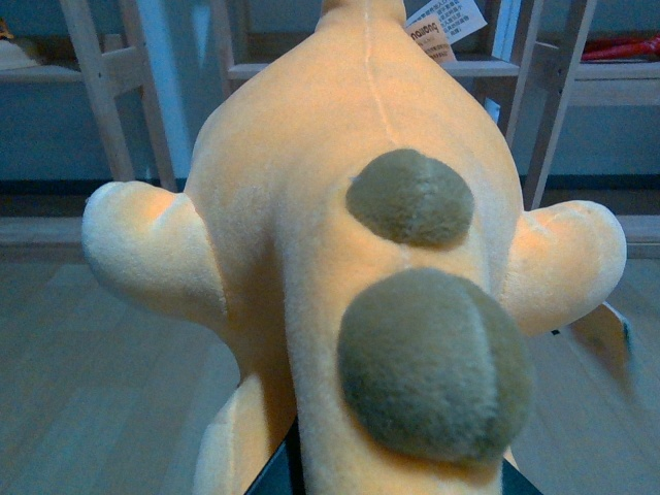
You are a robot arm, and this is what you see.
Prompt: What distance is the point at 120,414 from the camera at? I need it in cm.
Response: Looks like 71.5 centimetres.

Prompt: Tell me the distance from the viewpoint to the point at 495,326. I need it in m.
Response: It's roughly 0.052 metres from the lens.

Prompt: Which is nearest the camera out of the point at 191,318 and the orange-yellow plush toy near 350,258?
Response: That's the orange-yellow plush toy near 350,258.

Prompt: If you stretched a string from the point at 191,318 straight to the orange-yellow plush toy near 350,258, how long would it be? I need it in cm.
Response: About 7.9 centimetres.

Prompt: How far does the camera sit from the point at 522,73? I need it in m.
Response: Roughly 0.893 metres from the viewpoint.

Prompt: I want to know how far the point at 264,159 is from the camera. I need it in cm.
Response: About 10.0 centimetres.

